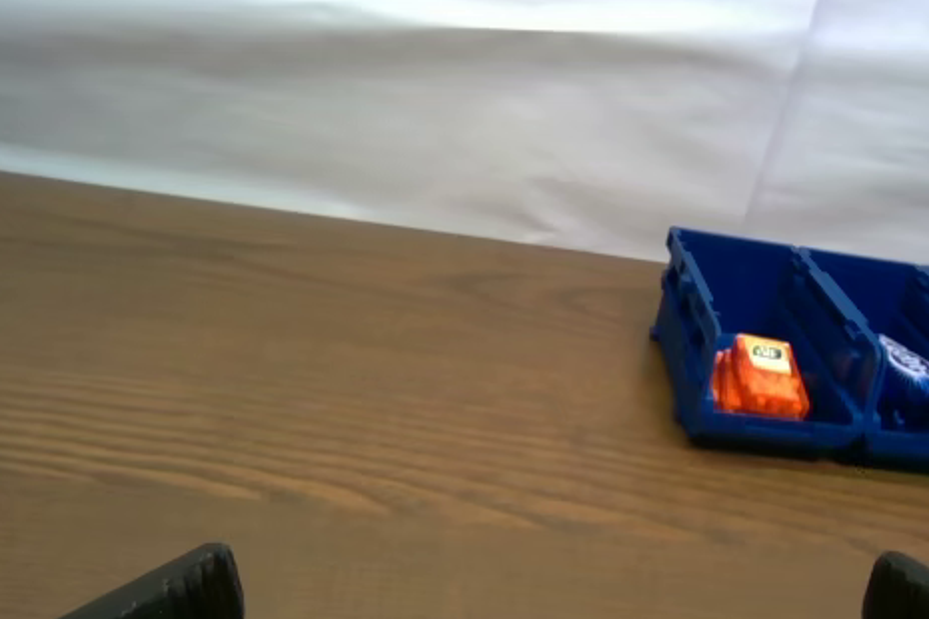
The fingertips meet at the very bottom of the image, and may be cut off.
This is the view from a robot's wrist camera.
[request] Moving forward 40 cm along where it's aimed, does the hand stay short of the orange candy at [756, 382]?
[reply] Nope
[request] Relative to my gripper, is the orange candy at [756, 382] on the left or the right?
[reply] right
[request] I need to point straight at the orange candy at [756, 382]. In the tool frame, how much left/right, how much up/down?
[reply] 11.1 cm right, then 11.5 cm down
